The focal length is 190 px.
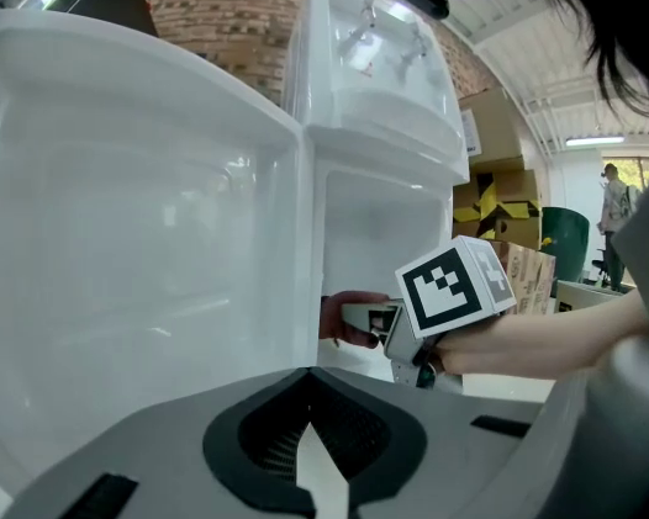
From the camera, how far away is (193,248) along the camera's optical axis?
128 mm

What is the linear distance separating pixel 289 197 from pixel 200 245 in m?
0.096

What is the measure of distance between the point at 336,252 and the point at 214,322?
1.042 feet

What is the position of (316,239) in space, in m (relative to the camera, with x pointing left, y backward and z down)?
(0.010, -0.225, -0.024)

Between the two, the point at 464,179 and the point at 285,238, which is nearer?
the point at 285,238

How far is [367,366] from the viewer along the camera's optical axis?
0.287m

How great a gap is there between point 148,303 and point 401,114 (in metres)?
0.328

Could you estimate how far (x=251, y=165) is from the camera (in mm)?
168

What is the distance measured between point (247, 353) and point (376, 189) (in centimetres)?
30.7

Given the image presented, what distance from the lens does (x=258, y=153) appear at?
16.9 cm

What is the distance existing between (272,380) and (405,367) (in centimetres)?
14.3

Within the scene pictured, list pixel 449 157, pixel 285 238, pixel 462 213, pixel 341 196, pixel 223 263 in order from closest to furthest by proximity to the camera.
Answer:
pixel 223 263 → pixel 285 238 → pixel 449 157 → pixel 341 196 → pixel 462 213

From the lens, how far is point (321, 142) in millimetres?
204

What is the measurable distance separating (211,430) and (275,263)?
159 millimetres

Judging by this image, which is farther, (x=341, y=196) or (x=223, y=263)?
(x=341, y=196)

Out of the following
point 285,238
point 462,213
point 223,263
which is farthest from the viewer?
point 462,213

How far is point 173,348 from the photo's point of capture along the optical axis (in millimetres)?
111

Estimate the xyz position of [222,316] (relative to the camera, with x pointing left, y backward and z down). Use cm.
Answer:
(9.4, -15.3, 5.2)

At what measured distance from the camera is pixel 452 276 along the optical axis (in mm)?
123

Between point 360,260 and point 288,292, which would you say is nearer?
point 288,292

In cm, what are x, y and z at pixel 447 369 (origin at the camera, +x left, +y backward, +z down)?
(-11.6, -14.0, 9.9)

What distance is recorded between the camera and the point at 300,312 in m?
0.200

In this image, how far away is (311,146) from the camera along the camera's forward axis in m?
0.196
